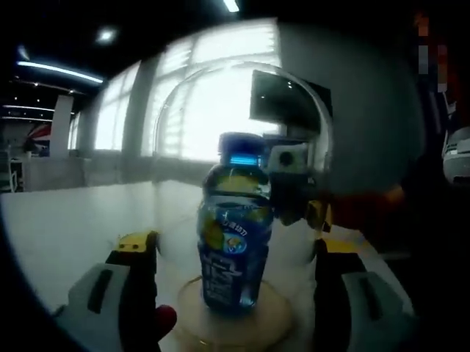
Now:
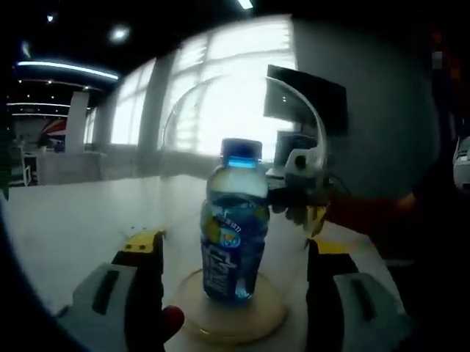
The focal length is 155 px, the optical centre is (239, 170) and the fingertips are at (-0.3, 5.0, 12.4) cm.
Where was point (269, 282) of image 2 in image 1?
[273, 289]
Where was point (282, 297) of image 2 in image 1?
[286, 303]
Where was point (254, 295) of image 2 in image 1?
[258, 304]
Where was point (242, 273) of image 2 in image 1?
[247, 281]
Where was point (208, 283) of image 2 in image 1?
[209, 294]
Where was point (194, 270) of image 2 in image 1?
[190, 280]
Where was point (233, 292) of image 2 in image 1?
[238, 302]
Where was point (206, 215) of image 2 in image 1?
[205, 220]
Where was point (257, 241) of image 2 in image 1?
[262, 245]
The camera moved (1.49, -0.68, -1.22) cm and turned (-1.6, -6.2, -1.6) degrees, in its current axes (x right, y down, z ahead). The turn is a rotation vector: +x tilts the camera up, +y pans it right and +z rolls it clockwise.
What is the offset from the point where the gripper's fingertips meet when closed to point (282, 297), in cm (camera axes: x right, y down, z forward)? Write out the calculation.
In image 1: (286, 303)
Lens distortion: significant, but it mostly cancels in the depth
Corrected for the turn = (286, 303) rotated by (1.6, 6.2, 1.6) degrees = (300, 302)
Shift in x = 300 − 282 = 18 px
Pixels from centre = 300 − 239 = 61 px
Depth = (focal length × move right − pixels from centre × move ahead) ÷ shift = (155 × 1.49 − 61 × (-1.22)) ÷ 18 = (230.95 − (-74.42)) ÷ 18 = 305.37 ÷ 18 = 17.0 cm
Right of the camera ≈ 6.5 cm
Down from the camera ≈ 19.4 cm
From the fingertips = (right, down, depth) − fingertips = (6.5, 19.4, 17.0) − (-0.3, 5.0, 12.4) = (6.8, 14.4, 4.6) cm
If I closed now, would that point be between the fingertips? no
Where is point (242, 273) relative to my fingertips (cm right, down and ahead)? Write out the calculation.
In image 1: (247, 281)
Lens distortion: significant, but it mostly cancels in the depth
Corrected for the turn = (247, 281) rotated by (1.6, 6.2, 1.6) degrees = (261, 276)
Shift in x = 261 − 242 = 19 px
Pixels from centre = 261 − 239 = 22 px
Depth = (focal length × move right − pixels from centre × move ahead) ÷ shift = (155 × 1.49 − 22 × (-1.22)) ÷ 19 = (230.95 − (-26.84)) ÷ 19 = 257.79 ÷ 19 = 13.6 cm
Right of the camera ≈ 0.3 cm
Down from the camera ≈ 10.8 cm
From the fingertips = (right, down, depth) − fingertips = (0.3, 10.8, 13.6) − (-0.3, 5.0, 12.4) = (0.6, 5.8, 1.2) cm
If I closed now, would that point be between the fingertips? no
